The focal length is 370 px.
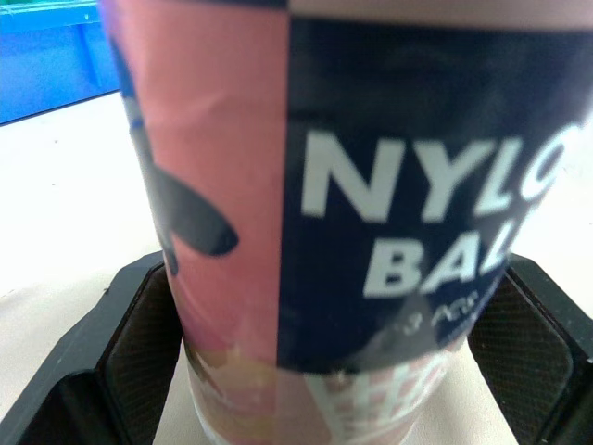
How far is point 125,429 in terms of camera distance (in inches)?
2.36

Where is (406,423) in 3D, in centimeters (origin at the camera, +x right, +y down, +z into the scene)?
(2.1, 4.0, 7.2)

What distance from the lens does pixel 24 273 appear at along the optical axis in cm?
12.8

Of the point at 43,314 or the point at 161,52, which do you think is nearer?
the point at 161,52

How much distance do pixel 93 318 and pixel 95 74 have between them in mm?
279

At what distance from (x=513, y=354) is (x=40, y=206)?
18.5 centimetres

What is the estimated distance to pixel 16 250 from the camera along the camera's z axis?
0.450 feet

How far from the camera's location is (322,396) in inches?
2.28

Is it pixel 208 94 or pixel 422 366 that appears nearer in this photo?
pixel 208 94

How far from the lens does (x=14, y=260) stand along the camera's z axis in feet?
0.44

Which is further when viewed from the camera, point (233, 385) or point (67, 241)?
point (67, 241)

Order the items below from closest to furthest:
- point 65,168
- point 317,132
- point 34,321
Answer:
point 317,132 < point 34,321 < point 65,168

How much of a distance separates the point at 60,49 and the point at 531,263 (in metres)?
0.30

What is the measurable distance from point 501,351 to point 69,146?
0.24 metres

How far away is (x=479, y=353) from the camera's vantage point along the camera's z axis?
0.253ft

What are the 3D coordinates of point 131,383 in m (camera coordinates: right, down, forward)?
(-0.028, 0.027, 0.061)

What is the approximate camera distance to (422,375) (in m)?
0.06

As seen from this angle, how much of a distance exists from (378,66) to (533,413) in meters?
0.06

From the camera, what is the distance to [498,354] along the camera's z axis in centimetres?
7.1

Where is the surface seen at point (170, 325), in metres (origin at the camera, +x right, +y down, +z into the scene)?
(-0.026, 0.021, 0.074)

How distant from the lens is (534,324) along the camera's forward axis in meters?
0.06

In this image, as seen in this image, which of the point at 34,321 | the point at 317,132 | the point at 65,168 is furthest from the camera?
the point at 65,168
